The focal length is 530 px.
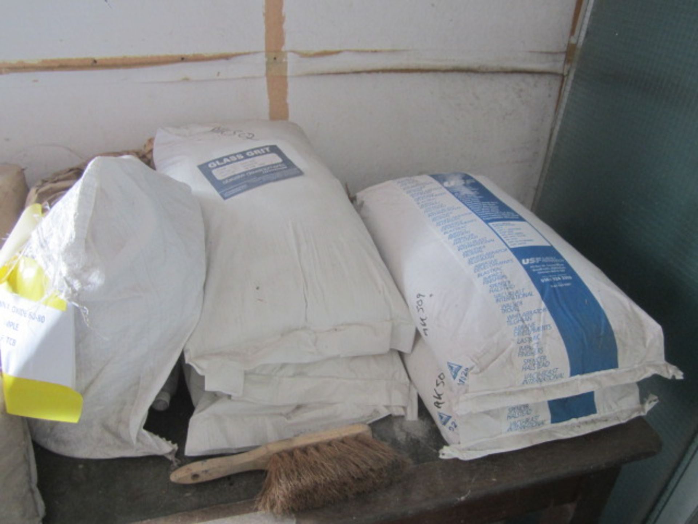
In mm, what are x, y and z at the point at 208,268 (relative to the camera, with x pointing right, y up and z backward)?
(-197, -8, -738)

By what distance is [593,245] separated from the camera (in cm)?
115

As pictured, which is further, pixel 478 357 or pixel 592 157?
pixel 592 157

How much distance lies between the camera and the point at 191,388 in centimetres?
74

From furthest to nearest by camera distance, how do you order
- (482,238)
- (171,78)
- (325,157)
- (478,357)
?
1. (325,157)
2. (171,78)
3. (482,238)
4. (478,357)

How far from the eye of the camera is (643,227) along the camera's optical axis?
101 cm

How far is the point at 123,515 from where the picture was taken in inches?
25.2

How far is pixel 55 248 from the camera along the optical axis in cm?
57

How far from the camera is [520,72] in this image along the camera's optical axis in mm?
1211

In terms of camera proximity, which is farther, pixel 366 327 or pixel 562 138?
pixel 562 138

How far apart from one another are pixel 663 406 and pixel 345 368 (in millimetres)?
656

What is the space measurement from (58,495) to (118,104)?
69 cm

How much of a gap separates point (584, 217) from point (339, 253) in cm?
69

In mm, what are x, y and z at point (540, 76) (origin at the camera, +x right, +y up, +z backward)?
(445, 433, -1230)

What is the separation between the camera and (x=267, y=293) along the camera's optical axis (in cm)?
71

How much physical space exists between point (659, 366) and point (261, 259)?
576 millimetres

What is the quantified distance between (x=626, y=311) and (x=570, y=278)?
0.29 feet

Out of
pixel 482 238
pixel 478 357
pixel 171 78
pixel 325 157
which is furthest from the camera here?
pixel 325 157

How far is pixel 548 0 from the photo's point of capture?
1.14m

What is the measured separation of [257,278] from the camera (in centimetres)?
72

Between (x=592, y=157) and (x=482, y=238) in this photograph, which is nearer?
(x=482, y=238)

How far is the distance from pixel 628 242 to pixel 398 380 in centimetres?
59

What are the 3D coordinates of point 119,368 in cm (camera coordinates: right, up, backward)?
(-27, -13, -63)
